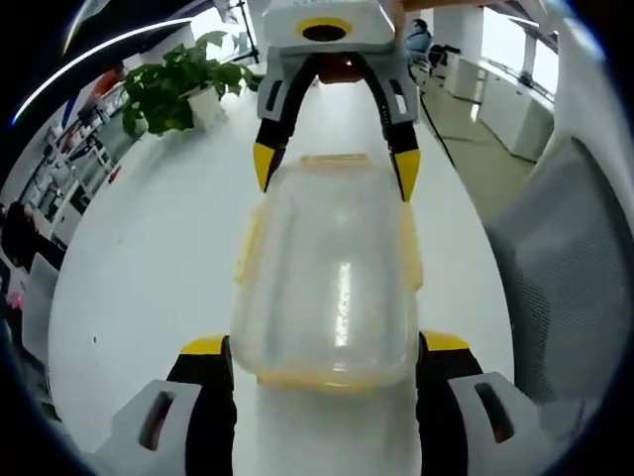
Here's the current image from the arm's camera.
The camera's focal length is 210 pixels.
Input: Please give distance of point column 174, row 228 from point column 227, row 328. I need it in cm.
Output: 18.8
Input: Judging from the image, how far is point column 278, row 89 from point column 479, row 151, in cm?
Output: 224.9
Input: Which is farther from the spot the photo was taken from, point column 195, row 187 or point column 278, row 89?
Output: point column 195, row 187
Input: What's the camera depth reading for point column 227, row 328, in cm?
Output: 18.0
Input: At what distance from the camera does point column 479, row 151 appear, in cm?
Output: 151.8
Input: Estimate how far from the lens point column 174, row 228 is. I need it in cm.
Output: 26.4
